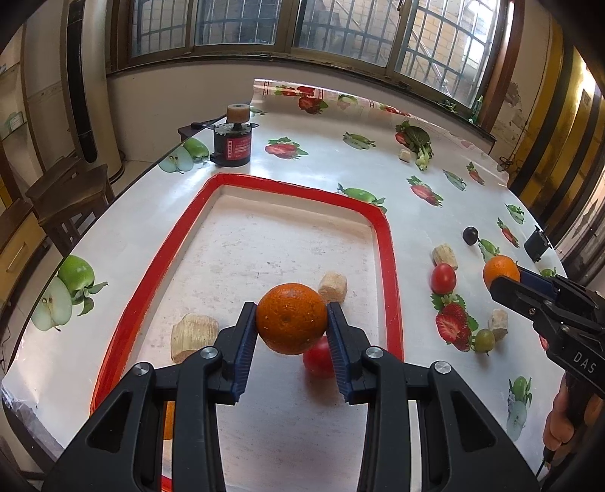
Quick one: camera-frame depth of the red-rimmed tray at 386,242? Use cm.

23.1 cm

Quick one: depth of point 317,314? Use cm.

10.6 cm

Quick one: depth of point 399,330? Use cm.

16.3 cm

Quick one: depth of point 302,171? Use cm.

34.2 cm

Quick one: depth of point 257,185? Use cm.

26.4 cm

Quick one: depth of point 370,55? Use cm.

99.1 cm

